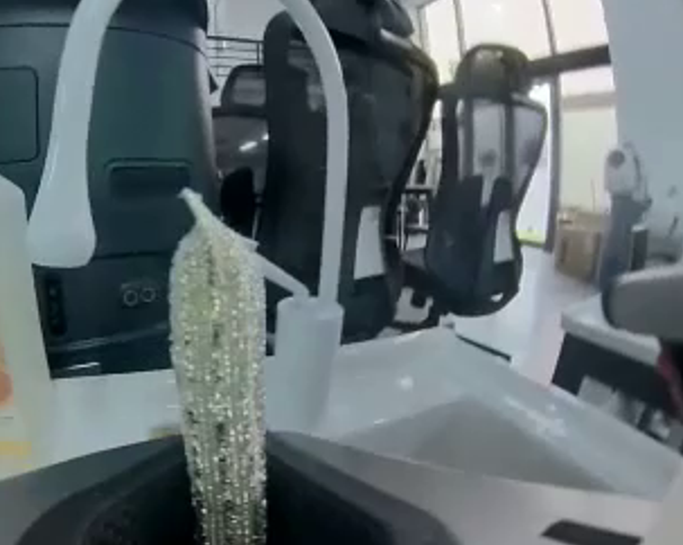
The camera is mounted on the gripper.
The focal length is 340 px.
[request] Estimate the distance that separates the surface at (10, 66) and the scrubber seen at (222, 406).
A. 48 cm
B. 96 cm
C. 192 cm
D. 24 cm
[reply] A
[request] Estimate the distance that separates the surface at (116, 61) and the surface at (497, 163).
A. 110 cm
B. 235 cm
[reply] A
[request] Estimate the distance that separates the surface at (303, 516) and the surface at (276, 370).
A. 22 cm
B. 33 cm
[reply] A
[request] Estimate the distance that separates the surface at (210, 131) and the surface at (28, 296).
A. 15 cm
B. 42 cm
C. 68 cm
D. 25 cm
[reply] B
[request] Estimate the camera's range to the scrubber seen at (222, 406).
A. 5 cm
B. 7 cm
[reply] B
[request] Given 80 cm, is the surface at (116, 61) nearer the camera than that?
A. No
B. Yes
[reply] B
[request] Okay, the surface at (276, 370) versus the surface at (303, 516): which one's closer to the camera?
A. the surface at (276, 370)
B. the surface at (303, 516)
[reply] B
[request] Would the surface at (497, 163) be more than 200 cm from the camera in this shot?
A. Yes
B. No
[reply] B
